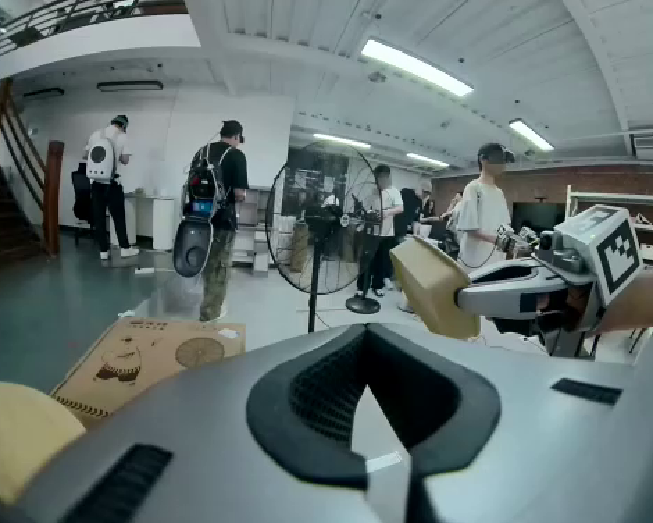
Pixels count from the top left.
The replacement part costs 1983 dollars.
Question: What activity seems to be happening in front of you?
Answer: Several people seem to be working with wearable or hand-held equipment, some with packs on their backs.

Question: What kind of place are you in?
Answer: A large indoor workshop or lab

Question: Determine whether pixel x=343, y=70 or the container seen at x=431, y=281 is closer to the camera.
Answer: The container seen at x=431, y=281

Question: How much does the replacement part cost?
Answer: The replacement part costs 1983 dollars.

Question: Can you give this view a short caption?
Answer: People with gear in a busy workshop

Question: Can you tell if pixel x=166, y=180 is closer to the camera than pixel x=222, y=327? True or false?
Answer: False

